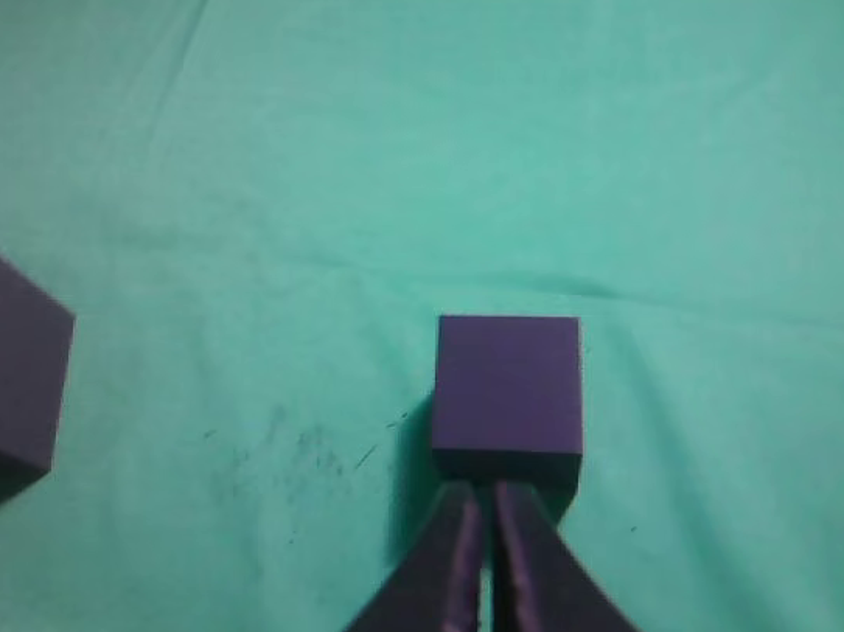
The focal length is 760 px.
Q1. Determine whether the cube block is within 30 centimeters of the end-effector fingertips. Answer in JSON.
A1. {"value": true}

